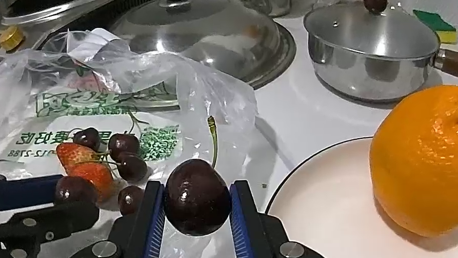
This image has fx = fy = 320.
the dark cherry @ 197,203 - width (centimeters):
2.5
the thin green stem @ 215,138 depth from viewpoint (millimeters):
216
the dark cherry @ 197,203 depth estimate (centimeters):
10.6
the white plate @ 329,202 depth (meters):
0.202
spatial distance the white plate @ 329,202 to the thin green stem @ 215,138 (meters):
0.094
